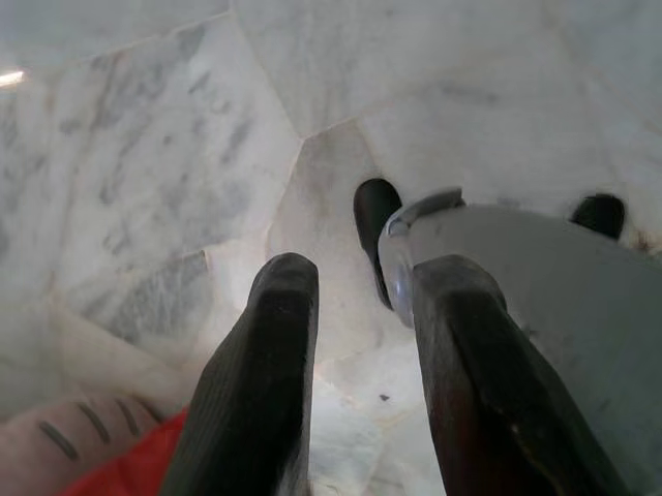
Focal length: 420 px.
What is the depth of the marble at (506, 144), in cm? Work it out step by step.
True size ≈ 29.5 cm
Opposite edges: (400, 193), (589, 108)
Apparent size = √((589 - 400)² + (193 - 108)²) = 207 px
Depth = focal length × true size / apparent size = 420 × 29.5 / 207 = 59.9 cm
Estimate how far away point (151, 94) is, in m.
0.619
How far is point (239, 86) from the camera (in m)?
0.613
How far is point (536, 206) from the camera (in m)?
0.614
